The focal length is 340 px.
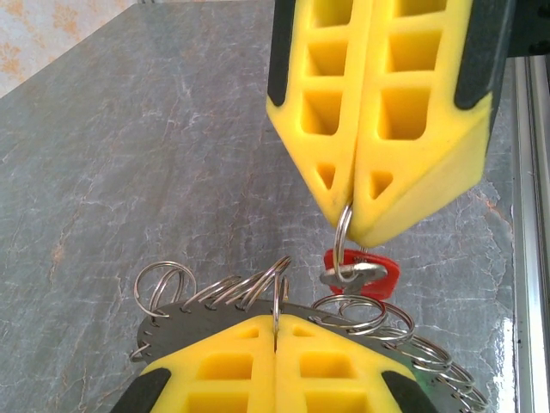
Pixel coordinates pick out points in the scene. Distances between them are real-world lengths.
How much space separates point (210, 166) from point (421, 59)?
0.961 ft

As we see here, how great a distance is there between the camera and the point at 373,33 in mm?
73

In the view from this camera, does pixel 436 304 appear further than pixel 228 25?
No

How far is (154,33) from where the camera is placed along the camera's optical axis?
0.61m

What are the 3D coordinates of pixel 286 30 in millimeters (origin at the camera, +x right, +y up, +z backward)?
(4, 44, -84)

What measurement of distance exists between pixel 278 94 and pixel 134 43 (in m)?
0.62

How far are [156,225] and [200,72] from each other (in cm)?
27.2

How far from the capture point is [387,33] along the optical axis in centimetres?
7.1

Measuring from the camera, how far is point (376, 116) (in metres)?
0.07

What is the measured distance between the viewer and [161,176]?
352 mm

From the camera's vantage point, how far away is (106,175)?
368mm

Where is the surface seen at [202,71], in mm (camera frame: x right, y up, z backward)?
(-98, 194, -483)

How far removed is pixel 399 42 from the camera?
0.07m

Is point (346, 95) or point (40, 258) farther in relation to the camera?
point (40, 258)

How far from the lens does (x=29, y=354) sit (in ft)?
0.82

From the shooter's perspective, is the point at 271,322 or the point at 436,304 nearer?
the point at 271,322

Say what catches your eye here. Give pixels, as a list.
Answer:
- keyring (185, 314)
- red-tagged key (368, 268)

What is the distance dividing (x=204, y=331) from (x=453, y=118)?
9.0cm
